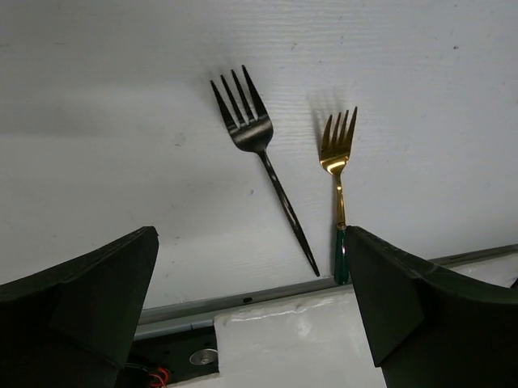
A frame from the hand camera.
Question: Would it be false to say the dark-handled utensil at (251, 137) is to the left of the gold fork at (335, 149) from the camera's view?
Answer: no

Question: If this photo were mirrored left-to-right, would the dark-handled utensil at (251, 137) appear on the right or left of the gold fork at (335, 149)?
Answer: right

